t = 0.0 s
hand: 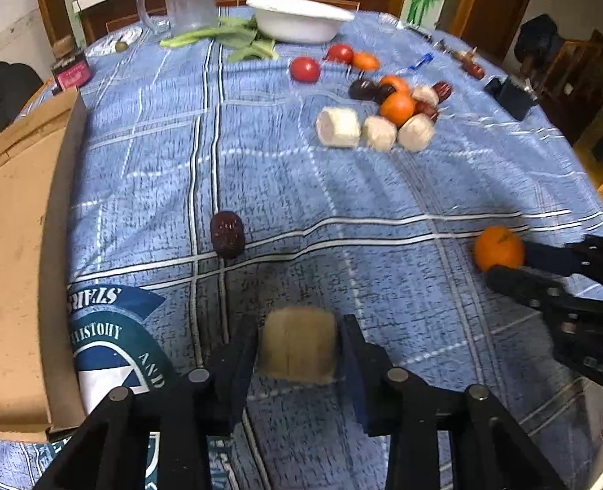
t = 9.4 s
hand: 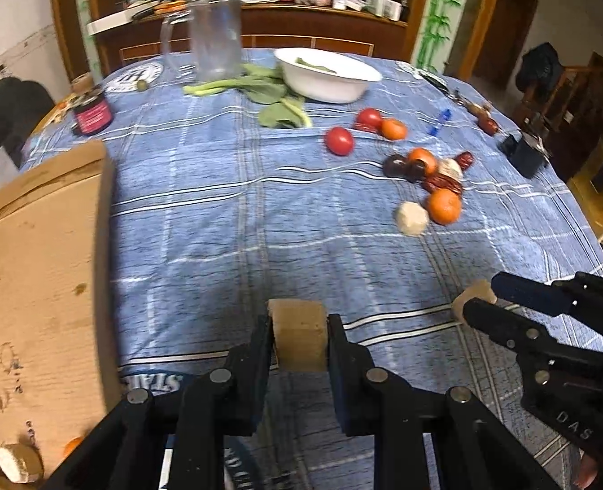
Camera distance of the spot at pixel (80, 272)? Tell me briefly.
Approximately 16.7cm.
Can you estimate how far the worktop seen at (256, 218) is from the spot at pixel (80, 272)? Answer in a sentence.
That's roughly 15.3cm.
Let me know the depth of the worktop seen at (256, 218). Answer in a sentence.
I'd say 21.1cm.
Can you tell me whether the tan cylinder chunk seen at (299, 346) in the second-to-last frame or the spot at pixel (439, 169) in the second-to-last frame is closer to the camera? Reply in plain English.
Going with the tan cylinder chunk seen at (299, 346) in the second-to-last frame.
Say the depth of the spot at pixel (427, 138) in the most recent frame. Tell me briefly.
About 30.4cm from the camera.
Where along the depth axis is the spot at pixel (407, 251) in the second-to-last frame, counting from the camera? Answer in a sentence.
That's 16.1cm.
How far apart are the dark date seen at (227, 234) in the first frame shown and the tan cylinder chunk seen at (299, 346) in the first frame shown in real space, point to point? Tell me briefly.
Straight line: 7.2cm.
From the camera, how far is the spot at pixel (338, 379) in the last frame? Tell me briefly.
Maybe 8.0cm.
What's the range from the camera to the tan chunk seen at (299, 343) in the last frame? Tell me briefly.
Approximately 10.2cm.
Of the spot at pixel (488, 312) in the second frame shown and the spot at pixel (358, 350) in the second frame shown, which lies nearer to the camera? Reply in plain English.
The spot at pixel (358, 350) in the second frame shown, I think.
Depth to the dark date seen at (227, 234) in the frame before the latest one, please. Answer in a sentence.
It's roughly 14.4cm from the lens.
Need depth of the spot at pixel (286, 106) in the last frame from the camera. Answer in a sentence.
I'd estimate 32.4cm.
